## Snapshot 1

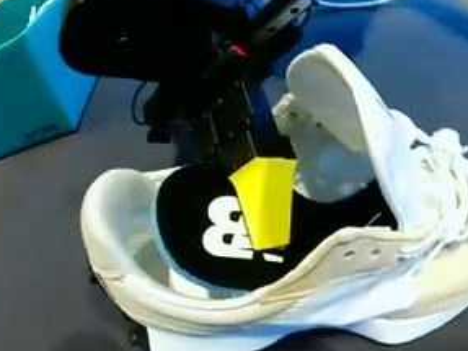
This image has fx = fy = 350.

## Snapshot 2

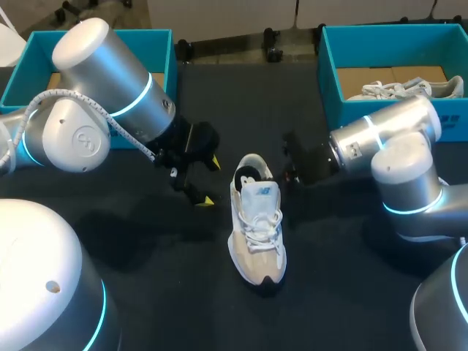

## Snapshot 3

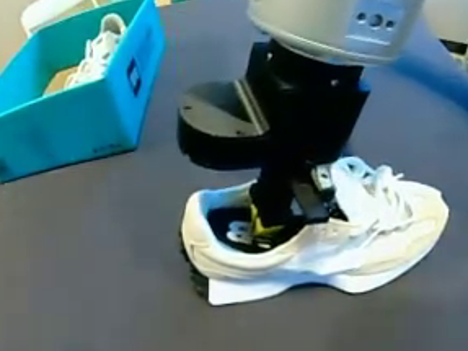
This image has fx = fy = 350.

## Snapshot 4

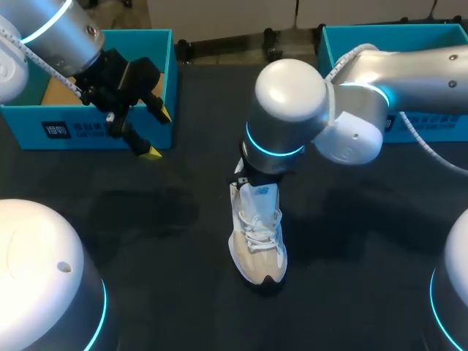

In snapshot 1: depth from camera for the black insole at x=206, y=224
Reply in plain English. About 15.4 cm.
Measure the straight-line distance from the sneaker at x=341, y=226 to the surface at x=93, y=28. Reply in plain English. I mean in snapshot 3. Around 72.9 cm, point to point.
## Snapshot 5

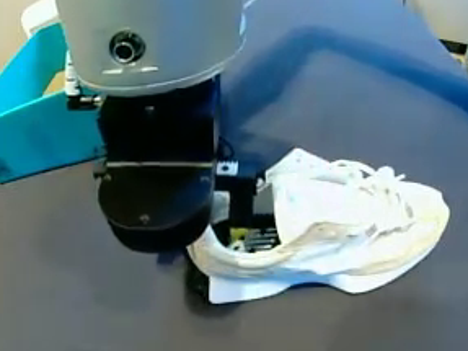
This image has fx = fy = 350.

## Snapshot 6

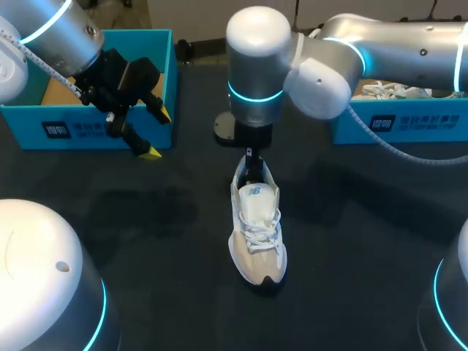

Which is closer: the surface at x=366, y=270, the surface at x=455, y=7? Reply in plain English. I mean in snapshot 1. The surface at x=366, y=270 is the nearer one.
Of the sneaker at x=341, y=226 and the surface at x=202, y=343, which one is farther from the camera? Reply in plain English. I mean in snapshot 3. The farther one is the surface at x=202, y=343.
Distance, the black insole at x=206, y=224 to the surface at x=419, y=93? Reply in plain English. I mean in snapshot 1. Somewhere around 30.3 cm.
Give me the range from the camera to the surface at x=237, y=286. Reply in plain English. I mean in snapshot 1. The depth is 14.1 cm.
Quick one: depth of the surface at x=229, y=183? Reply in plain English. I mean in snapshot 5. 26.3 cm or so.
